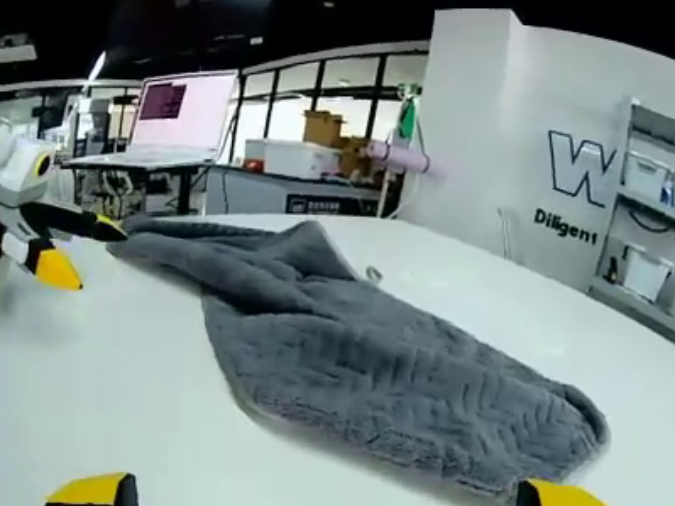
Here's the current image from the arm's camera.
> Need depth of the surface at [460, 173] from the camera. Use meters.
Approximately 2.908 m.
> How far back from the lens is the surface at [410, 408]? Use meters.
0.238 m.
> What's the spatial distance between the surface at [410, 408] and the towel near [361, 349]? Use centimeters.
They're about 6.2 cm apart.
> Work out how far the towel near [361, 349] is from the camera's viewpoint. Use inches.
Somewhere near 10.8 in.
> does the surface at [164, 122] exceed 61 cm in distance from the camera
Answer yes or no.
yes
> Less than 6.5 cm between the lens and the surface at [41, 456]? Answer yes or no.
no
